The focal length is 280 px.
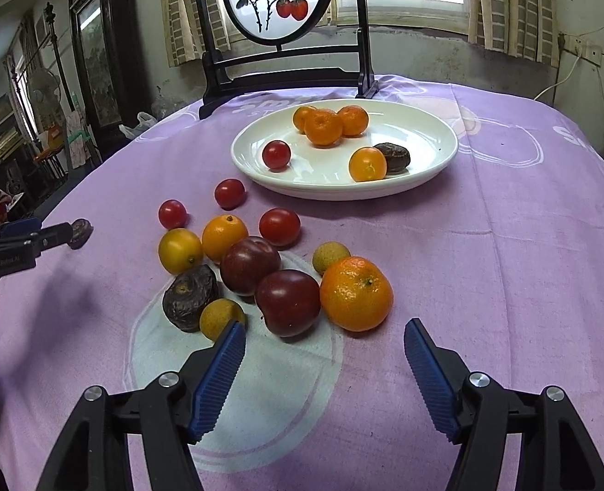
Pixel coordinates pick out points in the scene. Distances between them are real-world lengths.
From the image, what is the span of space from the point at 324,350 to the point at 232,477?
94 millimetres

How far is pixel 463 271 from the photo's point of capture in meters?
0.18

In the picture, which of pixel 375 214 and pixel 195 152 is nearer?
pixel 375 214

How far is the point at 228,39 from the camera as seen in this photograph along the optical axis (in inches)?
38.65

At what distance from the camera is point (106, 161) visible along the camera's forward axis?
0.46 metres

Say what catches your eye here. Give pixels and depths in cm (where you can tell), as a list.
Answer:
- purple cloth (508,259): 17.5 cm
- dark fruit (80,233)

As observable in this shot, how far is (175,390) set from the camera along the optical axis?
7.0 cm

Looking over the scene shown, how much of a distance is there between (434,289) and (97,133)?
83.68 inches

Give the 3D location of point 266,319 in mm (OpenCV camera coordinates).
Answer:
(-21, 42, 157)

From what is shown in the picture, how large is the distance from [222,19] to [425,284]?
1.31 m

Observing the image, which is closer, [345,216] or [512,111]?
[345,216]

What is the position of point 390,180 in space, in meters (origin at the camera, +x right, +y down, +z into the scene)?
(0.067, -0.050, 0.207)

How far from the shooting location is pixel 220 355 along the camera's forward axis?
0.09m

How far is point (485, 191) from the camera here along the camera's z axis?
235mm

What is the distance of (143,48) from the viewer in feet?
3.81

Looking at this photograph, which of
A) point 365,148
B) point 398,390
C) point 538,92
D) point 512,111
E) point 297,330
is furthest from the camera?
point 538,92

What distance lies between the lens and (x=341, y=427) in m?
0.12

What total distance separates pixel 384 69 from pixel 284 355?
1.13 meters
